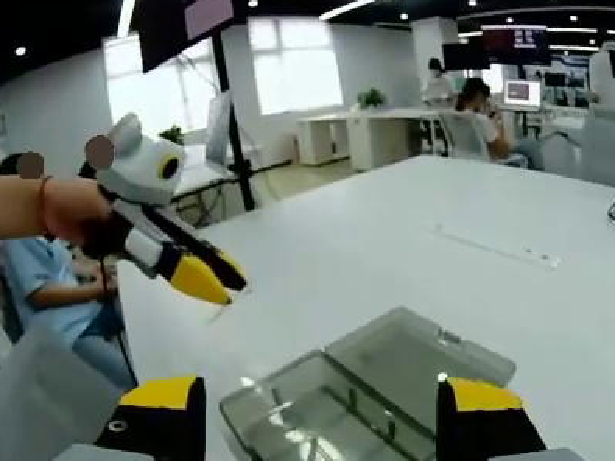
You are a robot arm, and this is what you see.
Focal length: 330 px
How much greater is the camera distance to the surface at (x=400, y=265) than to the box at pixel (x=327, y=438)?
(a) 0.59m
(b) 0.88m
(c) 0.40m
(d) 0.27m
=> (d)
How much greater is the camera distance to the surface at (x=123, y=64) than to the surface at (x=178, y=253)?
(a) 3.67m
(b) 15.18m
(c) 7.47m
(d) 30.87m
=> (a)
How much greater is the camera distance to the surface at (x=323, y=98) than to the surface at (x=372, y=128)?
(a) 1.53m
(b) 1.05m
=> (a)
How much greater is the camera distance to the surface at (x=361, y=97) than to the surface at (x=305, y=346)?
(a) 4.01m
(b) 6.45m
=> (a)
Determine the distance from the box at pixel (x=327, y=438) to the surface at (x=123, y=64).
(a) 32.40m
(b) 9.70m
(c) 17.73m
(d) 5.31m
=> (d)
